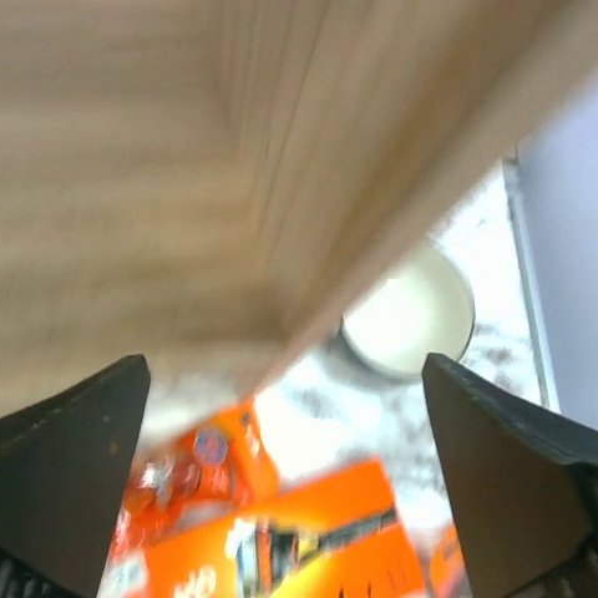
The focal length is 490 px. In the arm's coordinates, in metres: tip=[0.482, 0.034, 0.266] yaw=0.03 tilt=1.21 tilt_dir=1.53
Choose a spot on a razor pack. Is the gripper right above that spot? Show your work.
Razor pack: at (313, 536)
Going straight down, the gripper lands at: (235, 426)
Gap right in the image: about 0.057 m
Gap up in the image: about -0.076 m
Image right, in the arm's axes = (cos(yaw), sin(yaw)) = (cos(0.03), sin(0.03)) = (1.000, 0.030)
Image up, in the arm's axes = (-sin(yaw), cos(yaw)) = (-0.030, 1.000)
Move = gap right * image right + gap up * image up = 0.057 * (1.000, 0.030) + (-0.076) * (-0.030, 1.000) = (0.059, -0.074) m
New position = tip + move = (0.482, 0.034) + (0.059, -0.074) = (0.541, -0.040) m
Distance to move = sqrt(0.059^2 + (-0.074)^2) = 0.095 m
Lined up (within 0.02 m)? 0.095 >= 0.02, so no
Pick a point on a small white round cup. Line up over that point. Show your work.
Small white round cup: at (406, 318)
Going straight down, the gripper lands at: (235, 426)
Gap right in the image: about 0.135 m
Gap up in the image: about 0.086 m
Image right, in the arm's axes = (cos(yaw), sin(yaw)) = (cos(0.03), sin(0.03)) = (1.000, 0.030)
Image up, in the arm's axes = (-sin(yaw), cos(yaw)) = (-0.030, 1.000)
Move = gap right * image right + gap up * image up = 0.135 * (1.000, 0.030) + 0.086 * (-0.030, 1.000) = (0.132, 0.090) m
New position = tip + move = (0.482, 0.034) + (0.132, 0.090) = (0.614, 0.124) m
Distance to move = sqrt(0.132^2 + 0.090^2) = 0.160 m
Lined up before moving (within 0.02 m)? 0.160 >= 0.02, so no
